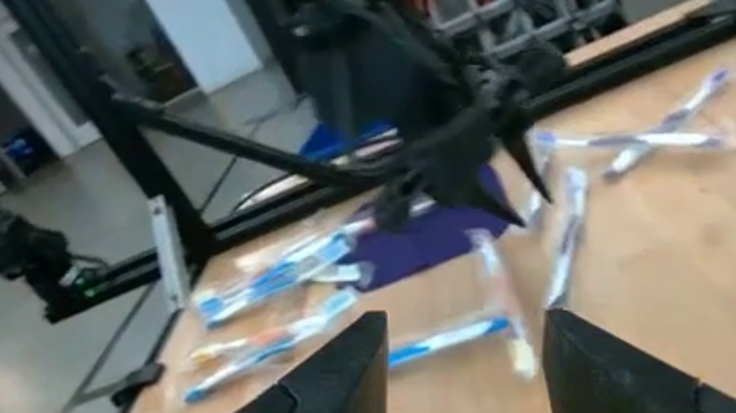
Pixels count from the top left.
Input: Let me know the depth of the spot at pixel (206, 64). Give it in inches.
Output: 215.8 inches.
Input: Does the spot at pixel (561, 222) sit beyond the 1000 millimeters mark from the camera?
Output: Nope.
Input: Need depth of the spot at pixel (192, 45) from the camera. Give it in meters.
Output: 5.414 meters.
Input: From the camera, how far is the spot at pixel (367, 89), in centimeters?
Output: 33.5 centimeters.
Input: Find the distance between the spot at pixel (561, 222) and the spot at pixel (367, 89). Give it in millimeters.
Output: 246 millimeters.
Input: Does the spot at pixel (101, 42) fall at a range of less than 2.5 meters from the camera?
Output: Nope.
